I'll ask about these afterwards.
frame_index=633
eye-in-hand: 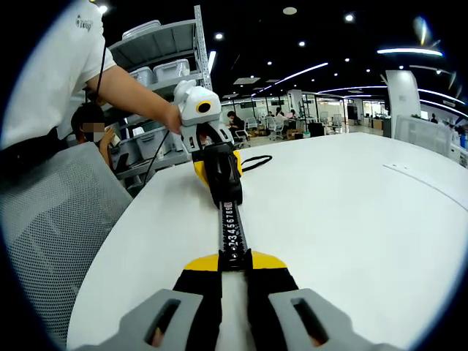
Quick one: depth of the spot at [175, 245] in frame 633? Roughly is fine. 6 in.
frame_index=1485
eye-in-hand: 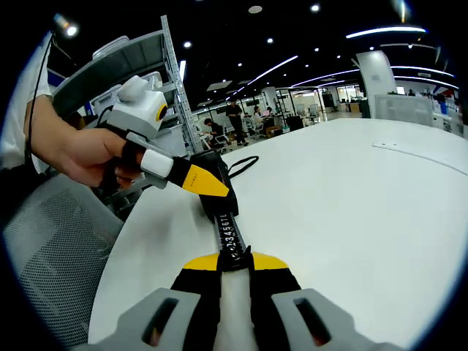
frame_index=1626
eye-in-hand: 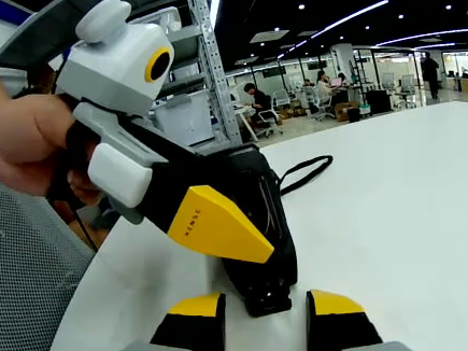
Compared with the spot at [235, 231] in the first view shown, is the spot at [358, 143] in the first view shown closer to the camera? No.
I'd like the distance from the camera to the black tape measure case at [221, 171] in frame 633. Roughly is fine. 8 in.
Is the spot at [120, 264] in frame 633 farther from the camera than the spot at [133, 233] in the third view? No.
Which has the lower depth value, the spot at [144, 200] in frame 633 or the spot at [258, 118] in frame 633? The spot at [144, 200] in frame 633.
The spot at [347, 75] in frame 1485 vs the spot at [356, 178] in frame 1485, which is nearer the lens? The spot at [356, 178] in frame 1485.
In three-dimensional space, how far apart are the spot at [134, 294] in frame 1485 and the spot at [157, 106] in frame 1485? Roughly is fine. 9 in.
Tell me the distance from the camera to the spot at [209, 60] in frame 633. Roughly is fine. 106 in.
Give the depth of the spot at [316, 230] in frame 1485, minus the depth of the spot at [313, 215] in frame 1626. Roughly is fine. -3 in.
